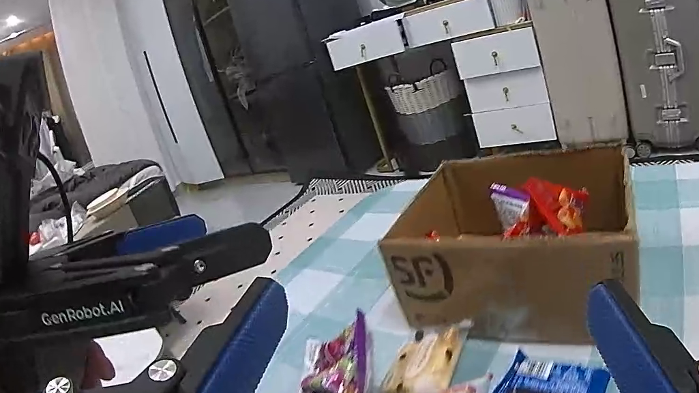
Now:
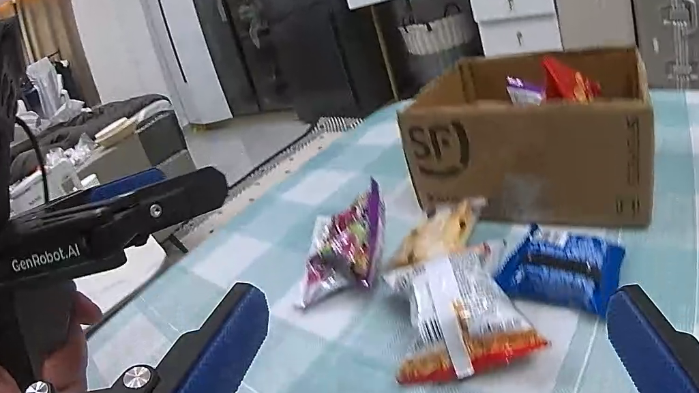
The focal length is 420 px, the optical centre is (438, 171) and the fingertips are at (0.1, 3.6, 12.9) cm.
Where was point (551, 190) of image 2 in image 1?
[537, 314]
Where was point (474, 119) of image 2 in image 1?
[455, 252]
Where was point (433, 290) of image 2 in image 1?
out of view
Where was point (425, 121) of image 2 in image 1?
[406, 252]
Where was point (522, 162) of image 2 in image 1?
[506, 291]
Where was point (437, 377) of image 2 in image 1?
out of view
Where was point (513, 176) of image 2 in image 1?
[498, 304]
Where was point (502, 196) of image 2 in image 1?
[488, 320]
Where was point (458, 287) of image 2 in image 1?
out of view
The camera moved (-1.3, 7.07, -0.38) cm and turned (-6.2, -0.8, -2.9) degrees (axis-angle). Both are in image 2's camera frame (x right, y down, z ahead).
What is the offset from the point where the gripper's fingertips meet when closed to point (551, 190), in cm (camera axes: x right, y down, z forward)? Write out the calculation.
Match in image 1: (537, 314)
Lens distortion: too large to triangulate
Depth ~ 33.5 cm
Right of the camera ~ 9.2 cm
Down from the camera ~ 1.5 cm
Offset = (right, down, depth) - fingertips = (9.2, 1.5, 33.5) - (0.1, 3.6, 12.9) = (9.1, -2.1, 20.6) cm
Is that point where the fingertips would close? no
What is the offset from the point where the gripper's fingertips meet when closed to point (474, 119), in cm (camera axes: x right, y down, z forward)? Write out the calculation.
Match in image 1: (455, 252)
Lens distortion: small
Corrected for the turn = (455, 252) rotated by (6.2, 0.8, 2.9) degrees = (458, 207)
Parallax in y = 207 - 119 = 88 px
Pixels from centre = 207 - 171 = 36 px
Depth = (focal length * move down - pixels from centre * move ahead) / parallax = (420 * 7.07 - 36 * (-0.38)) / 88 = (2969.4 - (-13.68)) / 88 = 2983.08 / 88 = 33.9 cm
Right of the camera = (x - centre x) * depth / focal length = (474 - 438) * 33.9 / 420 = 2.9 cm
Down from the camera = (y - centre y) * depth / focal length = (119 - 171) * 33.9 / 420 = -4.2 cm
Offset = (right, down, depth) - fingertips = (2.9, -4.2, 33.9) - (0.1, 3.6, 12.9) = (2.8, -7.8, 21.0) cm
Is that point where the fingertips would close? no
